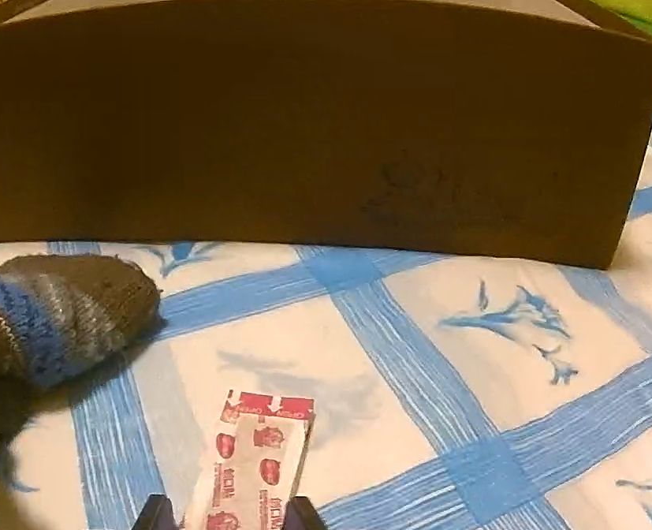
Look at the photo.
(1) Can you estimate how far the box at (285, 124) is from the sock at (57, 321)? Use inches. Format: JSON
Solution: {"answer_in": 4.8}
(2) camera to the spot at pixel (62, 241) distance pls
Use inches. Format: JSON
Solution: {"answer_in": 11.1}
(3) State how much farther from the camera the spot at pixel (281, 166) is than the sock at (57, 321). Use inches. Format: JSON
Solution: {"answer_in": 2.6}
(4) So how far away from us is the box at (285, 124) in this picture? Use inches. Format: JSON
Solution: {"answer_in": 9.5}
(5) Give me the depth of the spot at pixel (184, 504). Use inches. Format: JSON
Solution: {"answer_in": 6.4}
